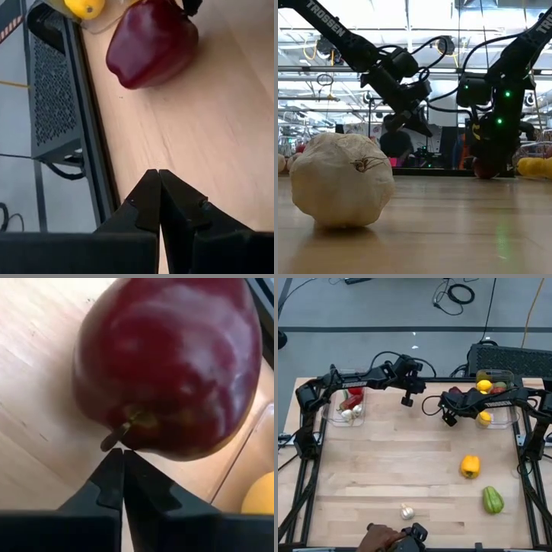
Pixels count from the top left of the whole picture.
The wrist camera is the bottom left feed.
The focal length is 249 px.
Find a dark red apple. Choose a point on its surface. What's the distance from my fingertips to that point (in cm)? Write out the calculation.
Where the fingertips would meet: pixel (127, 457), depth ≈ 10.9 cm
Dark red apple: pixel (169, 362), depth ≈ 7.8 cm
Ahead = object depth - fingertip depth = 7.8 - 10.9 = -3.1 cm
Right of the fingertips ≈ 1.0 cm
Down from the fingertips ≈ -3.5 cm
Total distance = √(ahead² + right² + down²) = √((-3.1)² + 1.0² + (-3.5)²) = 4.8 cm
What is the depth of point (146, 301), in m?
0.08
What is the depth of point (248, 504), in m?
0.15
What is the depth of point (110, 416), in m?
0.09
